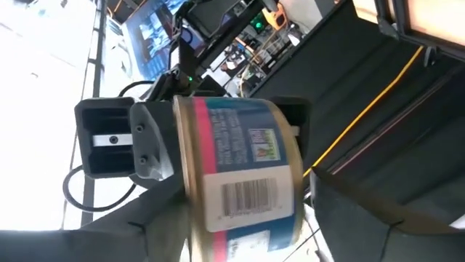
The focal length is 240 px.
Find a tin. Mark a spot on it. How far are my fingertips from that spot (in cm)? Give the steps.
Where the fingertips would meet: at (256, 175), depth ≈ 11.0 cm
Tin: at (243, 171), depth ≈ 8.5 cm
Ahead = object depth − fingertip depth = 8.5 − 11.0 = -2.5 cm
Right of the fingertips ≈ -0.7 cm
Down from the fingertips ≈ -0.6 cm
Distance = √(ahead² + right² + down²) = √((-2.5)² + (-0.7)² + (-0.6)²) = 2.7 cm
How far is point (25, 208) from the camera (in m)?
1.832
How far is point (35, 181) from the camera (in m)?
1.989
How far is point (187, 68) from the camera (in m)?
0.345
